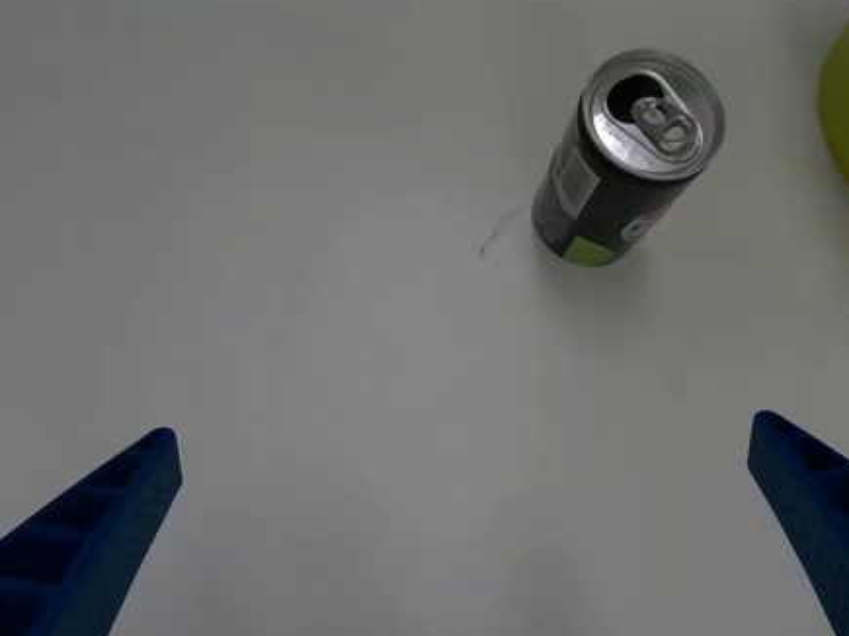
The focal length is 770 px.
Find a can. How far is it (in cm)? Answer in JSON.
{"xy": [627, 160], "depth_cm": 26.5}
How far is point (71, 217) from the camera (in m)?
0.320
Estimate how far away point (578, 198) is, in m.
0.298
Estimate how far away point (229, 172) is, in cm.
33.8
